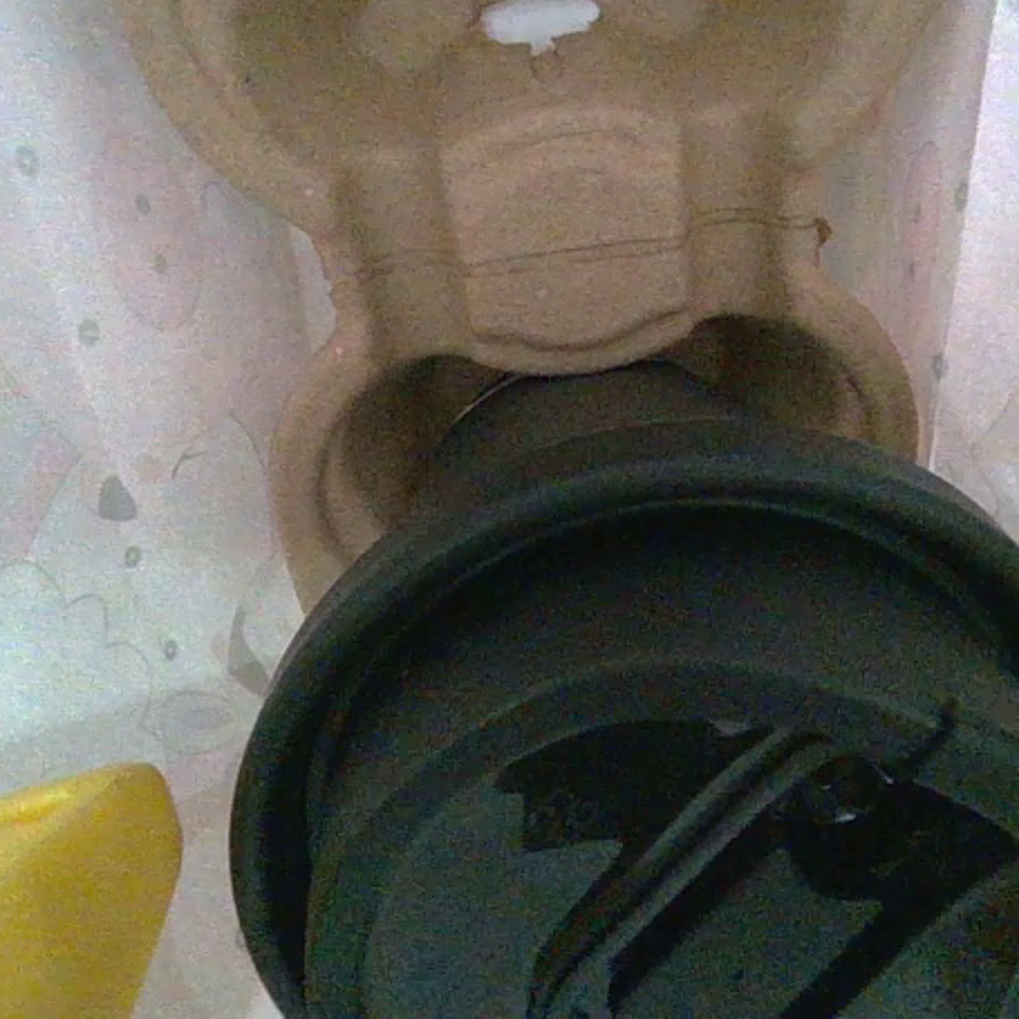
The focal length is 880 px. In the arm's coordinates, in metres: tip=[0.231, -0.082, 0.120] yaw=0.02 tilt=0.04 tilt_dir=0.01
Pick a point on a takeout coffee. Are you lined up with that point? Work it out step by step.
Takeout coffee: pixel (666, 684)
Where the gripper would land: (593, 808)
Offset right in the picture ≈ 0.006 m
Offset up in the picture ≈ 0.028 m
Picture right, in the arm's axes = (cos(yaw), sin(yaw)) = (cos(0.02), sin(0.02)) = (1.000, 0.020)
Picture up, in the arm's axes = (-sin(yaw), cos(yaw)) = (-0.020, 1.000)
Move = offset right × picture right + offset up × picture up = 0.006 × (1.000, 0.020) + 0.028 × (-0.020, 1.000) = (0.005, 0.028) m
Target = tip + move = (0.231, -0.082) + (0.005, 0.028) = (0.236, -0.054) m
Distance to move = √(0.005² + 0.028²) = 0.028 m
Lined up (within 0.02 m)? 0.028 ≥ 0.02, so no
